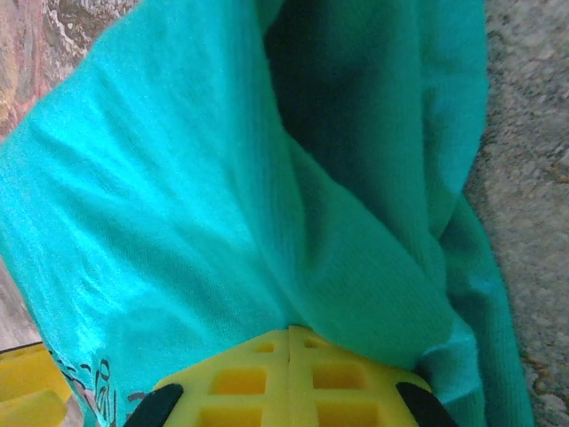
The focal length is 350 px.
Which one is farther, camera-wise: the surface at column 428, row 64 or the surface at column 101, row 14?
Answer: surface at column 101, row 14
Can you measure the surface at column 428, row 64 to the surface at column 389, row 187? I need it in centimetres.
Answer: 2.4
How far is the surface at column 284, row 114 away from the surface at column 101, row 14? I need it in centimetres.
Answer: 10.5
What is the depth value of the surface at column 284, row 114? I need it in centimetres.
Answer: 8.1
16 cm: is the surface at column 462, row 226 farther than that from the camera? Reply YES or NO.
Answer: NO
